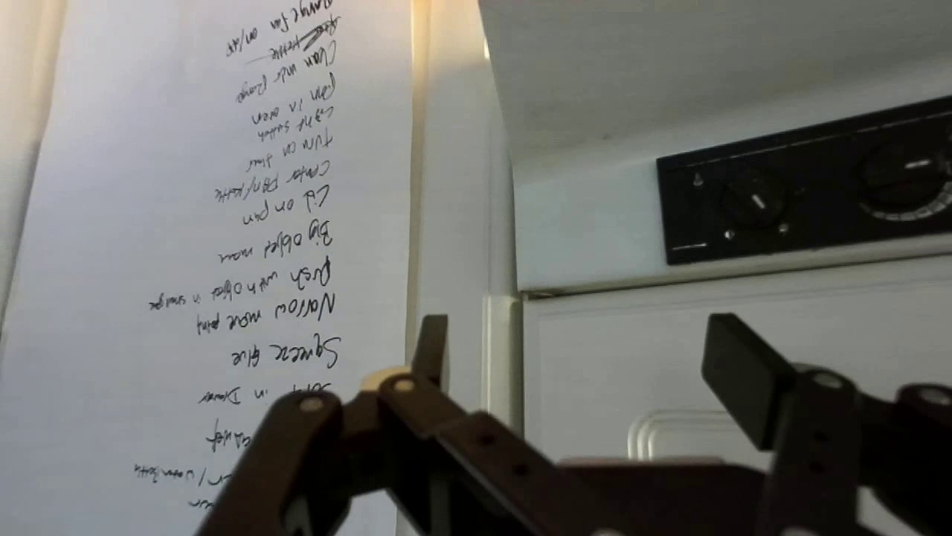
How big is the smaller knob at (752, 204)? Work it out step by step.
True size ≈ 2.4 cm
Opposite edges: (745, 227), (763, 172)
Apparent size = √((763 - 745)² + (227 - 172)²) = 58 px
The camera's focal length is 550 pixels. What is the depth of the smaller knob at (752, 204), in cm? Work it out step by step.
Distance from the camera = focal length × true size / apparent size = 550 × 2.4 / 58 = 22.8 cm
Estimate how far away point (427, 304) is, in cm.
33.2
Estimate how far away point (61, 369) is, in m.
0.553
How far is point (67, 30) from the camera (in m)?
0.705
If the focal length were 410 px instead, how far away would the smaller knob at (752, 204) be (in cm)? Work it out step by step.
Distance from the camera = focal length × true size / apparent size = 410 × 2.4 / 58 = 17.0 cm
